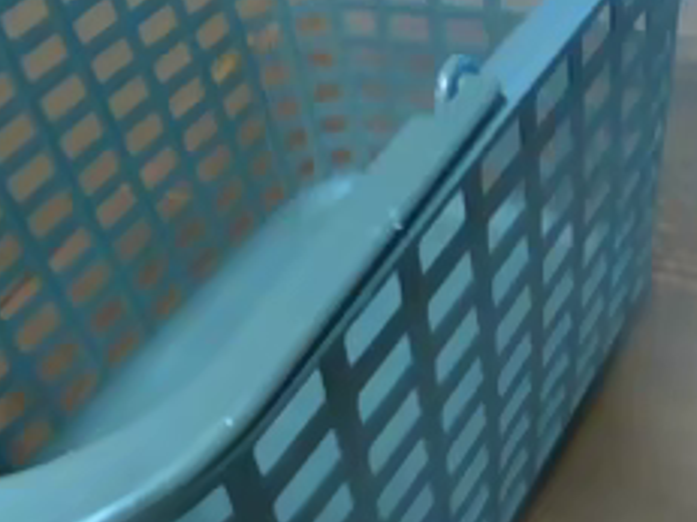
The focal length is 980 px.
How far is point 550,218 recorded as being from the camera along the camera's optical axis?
0.33 metres

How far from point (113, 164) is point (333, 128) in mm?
170

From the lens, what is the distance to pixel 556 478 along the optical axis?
47.7 centimetres

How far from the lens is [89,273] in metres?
0.54

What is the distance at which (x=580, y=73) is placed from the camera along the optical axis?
11.77 inches

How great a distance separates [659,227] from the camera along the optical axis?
1.949 ft

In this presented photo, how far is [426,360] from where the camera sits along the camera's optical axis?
0.915ft

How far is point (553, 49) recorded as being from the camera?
0.26m

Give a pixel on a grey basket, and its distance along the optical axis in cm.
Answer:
[511, 363], 35.4 cm

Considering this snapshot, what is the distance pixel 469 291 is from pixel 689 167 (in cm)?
39.2

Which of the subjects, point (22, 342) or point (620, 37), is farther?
point (22, 342)

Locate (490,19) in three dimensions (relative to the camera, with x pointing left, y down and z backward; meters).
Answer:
(-0.077, -0.132, -0.538)

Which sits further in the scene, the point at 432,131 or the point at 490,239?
the point at 490,239

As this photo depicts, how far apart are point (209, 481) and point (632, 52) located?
230 millimetres

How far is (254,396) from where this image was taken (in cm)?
17.5

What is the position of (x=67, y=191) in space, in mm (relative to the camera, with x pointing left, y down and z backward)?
(148, -37, -504)

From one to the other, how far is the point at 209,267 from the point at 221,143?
0.08 meters

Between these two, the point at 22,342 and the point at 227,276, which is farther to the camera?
the point at 227,276
